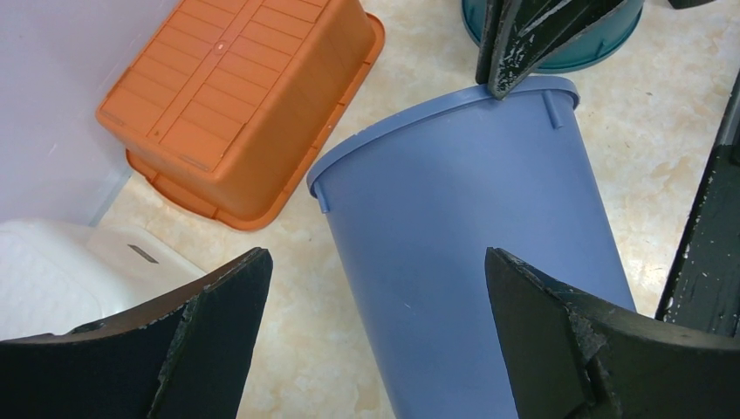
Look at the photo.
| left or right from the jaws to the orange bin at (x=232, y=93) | Left. |
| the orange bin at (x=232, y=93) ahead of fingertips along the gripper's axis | 31.8 centimetres. |
